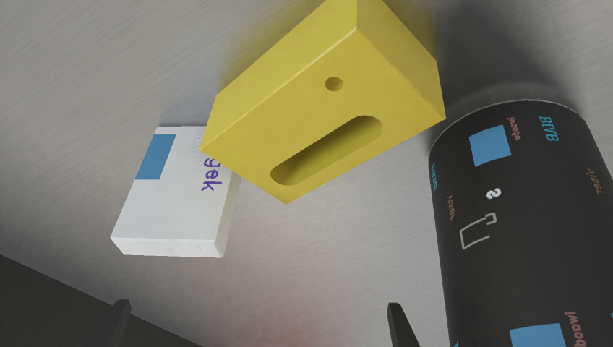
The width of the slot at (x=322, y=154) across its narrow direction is 0.5in.
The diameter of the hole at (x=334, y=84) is 0.2in.
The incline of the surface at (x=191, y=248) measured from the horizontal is 0 degrees.
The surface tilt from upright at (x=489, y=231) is 0 degrees.
